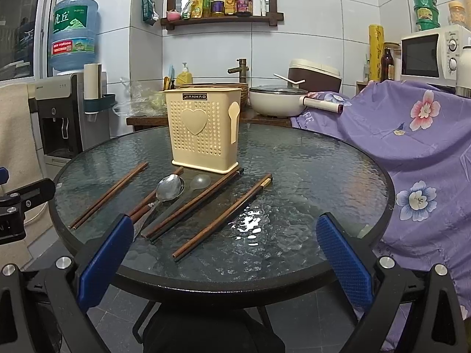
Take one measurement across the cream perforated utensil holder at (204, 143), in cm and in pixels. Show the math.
Physical size ≈ 13.7 cm
Edges: (169, 130), (237, 130)
Apparent size = 237 − 169 = 68 px
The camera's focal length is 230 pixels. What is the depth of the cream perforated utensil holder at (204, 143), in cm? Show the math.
Distance = focal length × physical size ÷ apparent size = 230 × 13.7 ÷ 68 = 46.3 cm
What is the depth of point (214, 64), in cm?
137.7
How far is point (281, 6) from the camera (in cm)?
119.0
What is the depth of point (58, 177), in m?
0.40
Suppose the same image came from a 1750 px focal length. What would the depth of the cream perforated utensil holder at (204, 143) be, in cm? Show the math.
Distance = focal length × physical size ÷ apparent size = 1750 × 13.7 ÷ 68 = 352.6 cm
